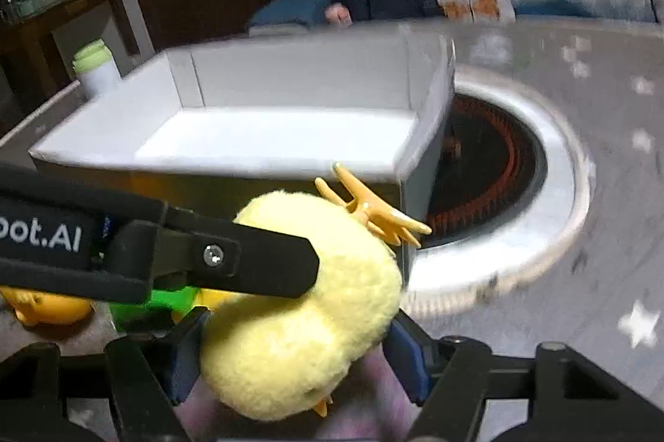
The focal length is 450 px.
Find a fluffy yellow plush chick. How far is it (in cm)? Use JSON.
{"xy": [297, 323], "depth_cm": 12.4}
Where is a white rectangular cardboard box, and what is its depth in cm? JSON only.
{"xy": [237, 169], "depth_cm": 21.3}
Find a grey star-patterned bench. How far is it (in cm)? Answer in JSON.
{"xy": [659, 274], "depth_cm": 18.4}
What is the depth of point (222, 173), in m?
0.22
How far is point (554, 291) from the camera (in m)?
0.20
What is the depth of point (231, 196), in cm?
22.3
